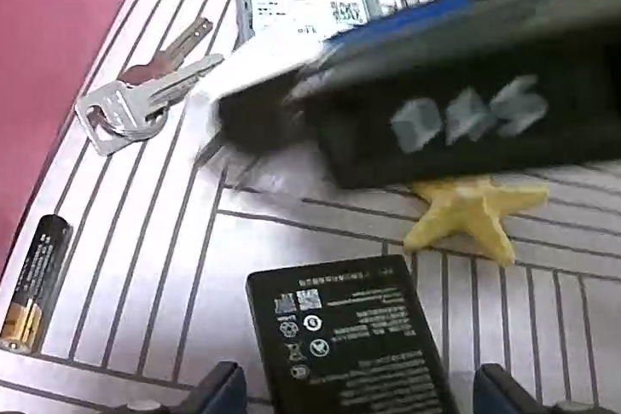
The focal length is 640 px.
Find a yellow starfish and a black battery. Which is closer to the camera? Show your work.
Yellow starfish: at (470, 207), depth ~ 20.7 cm
Black battery: at (361, 393), depth ~ 16.8 cm
Compare the depths: 16.8 < 20.7
Closer: black battery
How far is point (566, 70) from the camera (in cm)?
6.8
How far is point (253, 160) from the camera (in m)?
0.146
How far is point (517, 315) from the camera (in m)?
0.200
